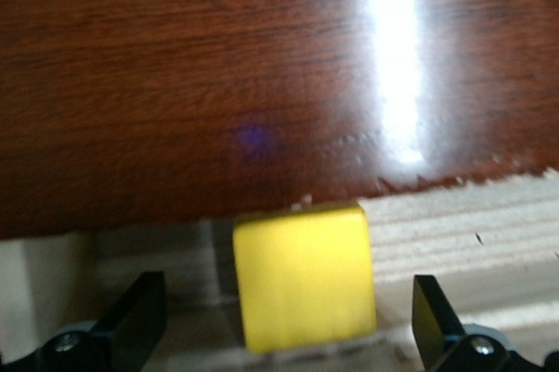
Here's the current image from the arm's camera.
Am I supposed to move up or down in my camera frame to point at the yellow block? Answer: up
